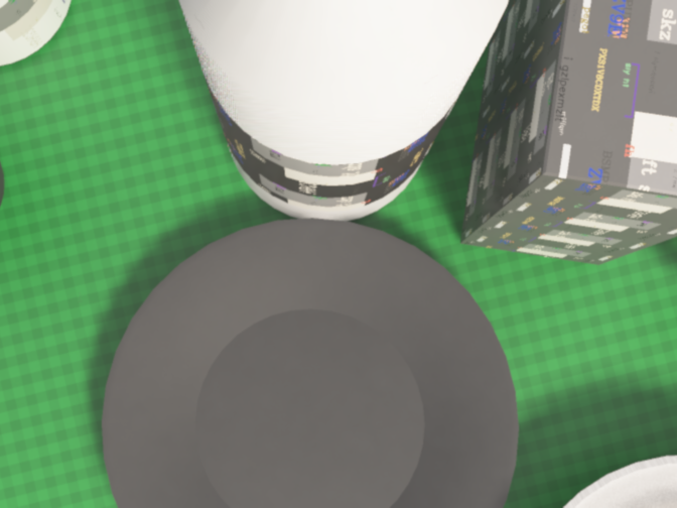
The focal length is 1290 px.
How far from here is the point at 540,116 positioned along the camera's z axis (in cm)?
38.2

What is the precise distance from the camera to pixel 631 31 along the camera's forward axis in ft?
1.200

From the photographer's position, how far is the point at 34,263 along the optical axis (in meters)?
0.548

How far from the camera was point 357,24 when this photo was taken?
0.295 meters

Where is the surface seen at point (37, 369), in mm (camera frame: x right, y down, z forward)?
(-128, 49, 544)

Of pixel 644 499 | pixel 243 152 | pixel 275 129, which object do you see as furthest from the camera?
pixel 644 499

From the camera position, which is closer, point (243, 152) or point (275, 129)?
point (275, 129)

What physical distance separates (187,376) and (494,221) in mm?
152

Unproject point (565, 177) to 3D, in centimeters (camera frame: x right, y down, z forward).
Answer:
(6.3, -2.1, 36.2)

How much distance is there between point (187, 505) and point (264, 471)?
0.035 m

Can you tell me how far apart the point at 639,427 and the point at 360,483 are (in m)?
0.120

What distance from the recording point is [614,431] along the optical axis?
0.548 metres

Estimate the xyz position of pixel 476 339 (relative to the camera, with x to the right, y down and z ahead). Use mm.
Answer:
(57, 35, 534)

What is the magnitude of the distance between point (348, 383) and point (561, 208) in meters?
0.160

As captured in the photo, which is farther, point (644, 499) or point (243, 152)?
point (644, 499)

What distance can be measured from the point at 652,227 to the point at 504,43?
11.3cm

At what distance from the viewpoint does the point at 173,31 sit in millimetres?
559

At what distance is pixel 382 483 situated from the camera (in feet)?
1.770

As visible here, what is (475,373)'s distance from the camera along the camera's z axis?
1.754ft

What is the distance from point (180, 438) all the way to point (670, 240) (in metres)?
0.224

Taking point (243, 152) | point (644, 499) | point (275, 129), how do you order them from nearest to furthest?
point (275, 129)
point (243, 152)
point (644, 499)

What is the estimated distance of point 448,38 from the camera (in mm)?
312
